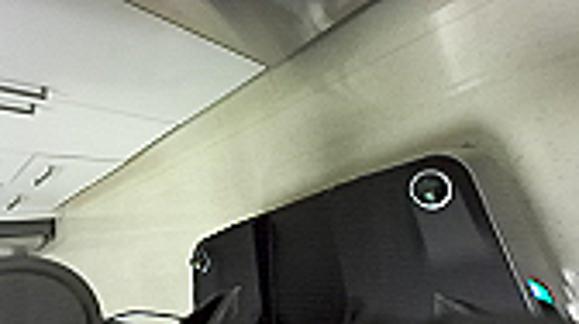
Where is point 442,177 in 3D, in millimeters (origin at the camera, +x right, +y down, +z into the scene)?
(205, 21, 415)

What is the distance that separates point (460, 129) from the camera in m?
0.671

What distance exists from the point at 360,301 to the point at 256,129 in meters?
0.694

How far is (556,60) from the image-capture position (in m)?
0.587

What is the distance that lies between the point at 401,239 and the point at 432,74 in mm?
444

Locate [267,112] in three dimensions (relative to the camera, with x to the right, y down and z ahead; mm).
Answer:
(-71, -163, 1019)

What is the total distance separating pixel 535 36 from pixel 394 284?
0.562 m

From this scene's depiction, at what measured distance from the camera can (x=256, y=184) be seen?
1026 millimetres

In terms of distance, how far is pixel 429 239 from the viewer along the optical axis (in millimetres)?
422

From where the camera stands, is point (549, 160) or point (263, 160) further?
point (263, 160)

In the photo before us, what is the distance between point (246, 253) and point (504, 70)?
25.63 inches

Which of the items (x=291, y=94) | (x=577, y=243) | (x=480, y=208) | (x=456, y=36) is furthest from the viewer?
(x=291, y=94)

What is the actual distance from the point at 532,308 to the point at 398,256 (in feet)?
0.507

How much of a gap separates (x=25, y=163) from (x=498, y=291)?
1.696 m

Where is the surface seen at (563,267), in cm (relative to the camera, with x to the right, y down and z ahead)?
(48.1, 18.5, 54.4)

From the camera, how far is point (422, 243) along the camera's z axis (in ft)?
1.401

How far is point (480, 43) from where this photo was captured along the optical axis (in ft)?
2.167

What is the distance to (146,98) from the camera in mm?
1003

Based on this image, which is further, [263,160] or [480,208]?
[263,160]

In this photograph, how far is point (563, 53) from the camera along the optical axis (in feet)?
1.907

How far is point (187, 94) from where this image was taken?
3.303ft

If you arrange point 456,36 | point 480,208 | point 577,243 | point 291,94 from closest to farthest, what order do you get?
point 480,208
point 577,243
point 456,36
point 291,94

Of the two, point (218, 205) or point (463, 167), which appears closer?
point (463, 167)
